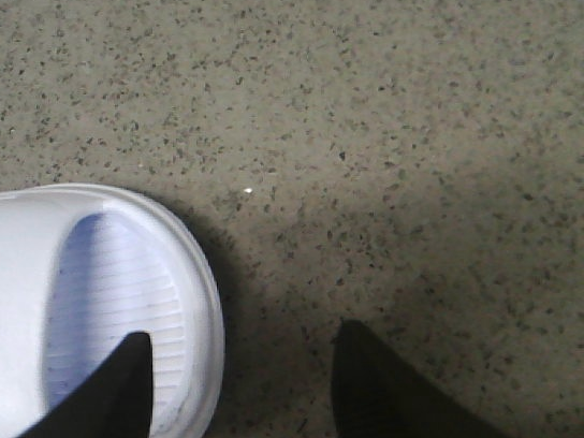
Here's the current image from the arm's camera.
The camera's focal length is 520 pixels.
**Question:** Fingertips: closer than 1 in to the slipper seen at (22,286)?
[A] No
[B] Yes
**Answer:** A

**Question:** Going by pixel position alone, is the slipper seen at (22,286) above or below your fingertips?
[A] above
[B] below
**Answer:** A

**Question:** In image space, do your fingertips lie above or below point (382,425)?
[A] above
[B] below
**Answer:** A

